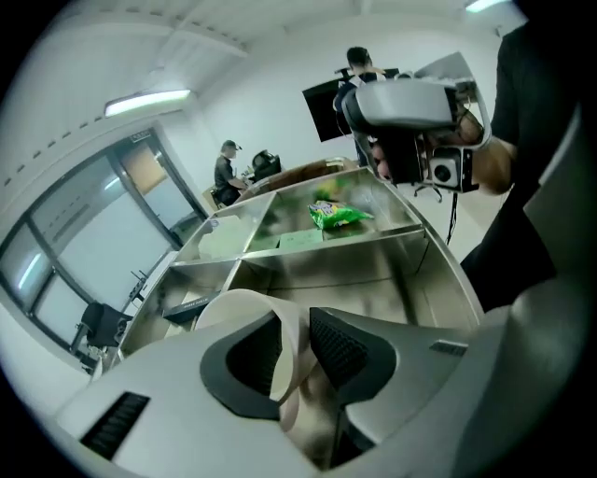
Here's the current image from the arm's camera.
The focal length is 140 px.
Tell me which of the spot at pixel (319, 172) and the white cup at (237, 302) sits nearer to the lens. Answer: white cup at (237, 302)
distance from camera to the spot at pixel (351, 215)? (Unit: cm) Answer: 25.7
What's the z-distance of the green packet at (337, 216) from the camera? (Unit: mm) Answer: 253
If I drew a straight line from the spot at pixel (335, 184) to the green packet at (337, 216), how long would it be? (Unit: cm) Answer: 11.5
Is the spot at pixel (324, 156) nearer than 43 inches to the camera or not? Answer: No
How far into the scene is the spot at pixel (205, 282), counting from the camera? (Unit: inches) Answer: 9.8
